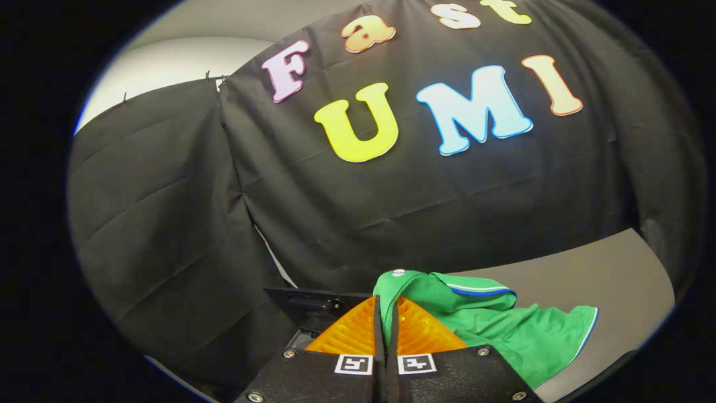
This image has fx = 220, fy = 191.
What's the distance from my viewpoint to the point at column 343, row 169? around 88.2 cm
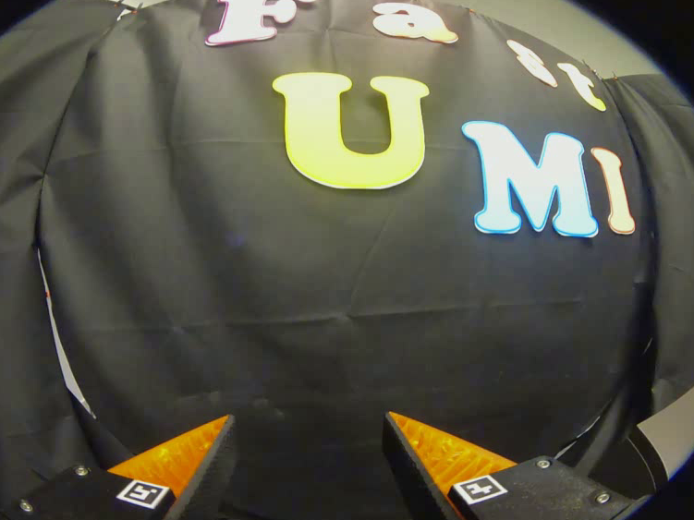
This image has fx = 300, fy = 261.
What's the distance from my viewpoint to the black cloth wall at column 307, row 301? around 54.0 cm
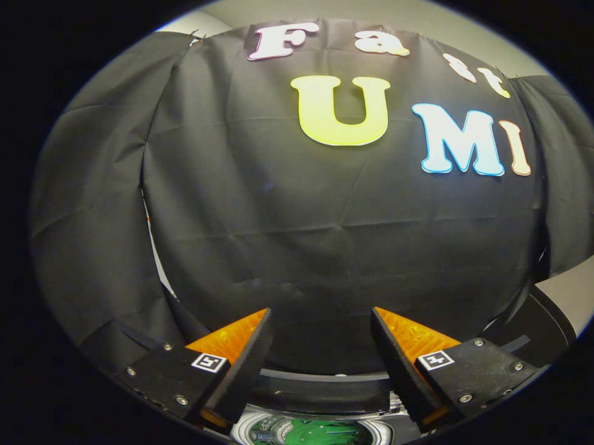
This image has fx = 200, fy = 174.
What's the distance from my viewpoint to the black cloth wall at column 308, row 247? around 59.1 cm
